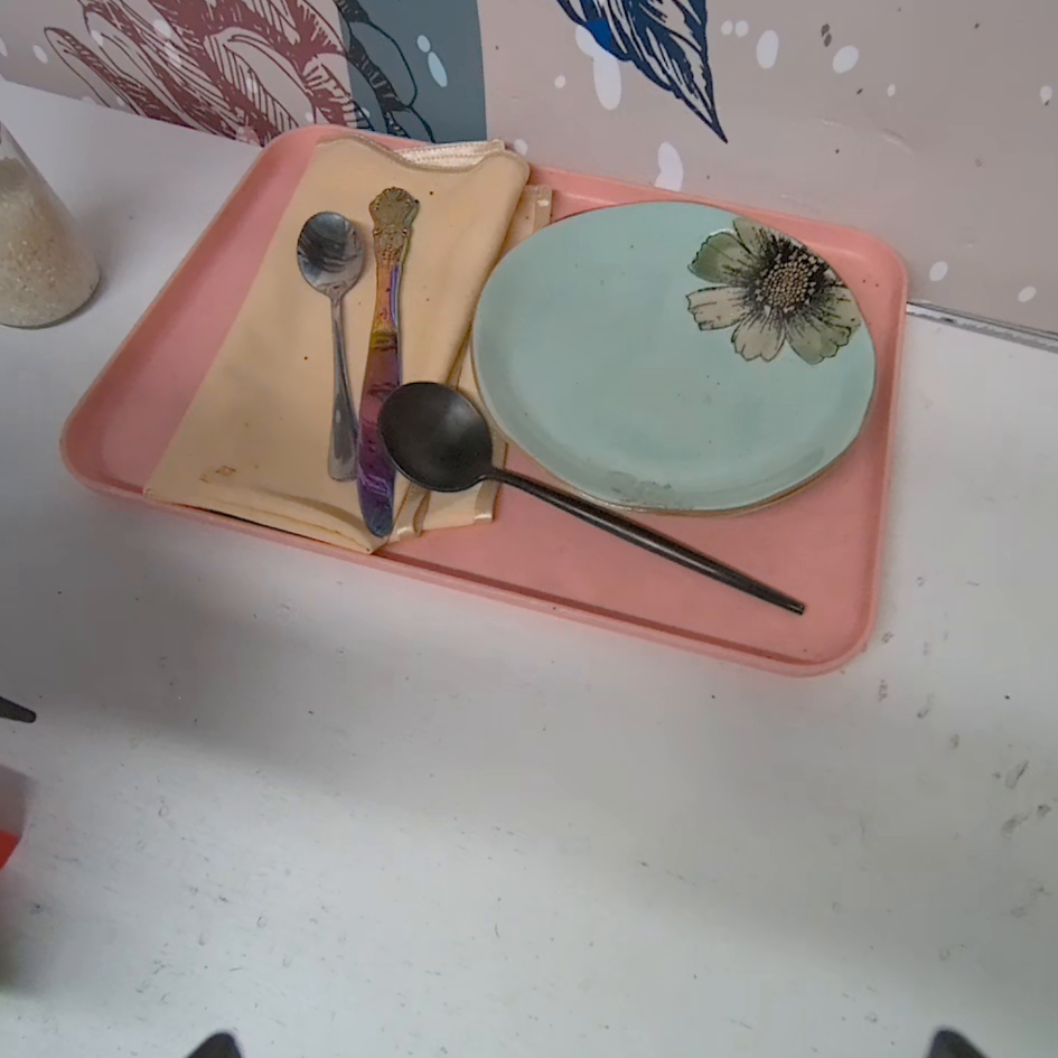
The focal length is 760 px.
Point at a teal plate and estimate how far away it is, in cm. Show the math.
Pixel: (654, 319)
Endpoints: (474, 357), (874, 357)
Span in pixels = 874 - 474 = 400 px
Actual span ≈ 19.7 cm
Depth = focal length · actual span / span in pixels = 760 · 19.7 / 400 = 37.4 cm
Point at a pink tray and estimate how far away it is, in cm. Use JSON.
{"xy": [804, 543], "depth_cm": 34.7}
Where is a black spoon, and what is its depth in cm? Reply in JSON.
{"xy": [438, 440], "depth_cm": 35.0}
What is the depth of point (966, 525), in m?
0.36
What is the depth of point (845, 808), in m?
0.30
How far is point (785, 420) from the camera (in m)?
0.37
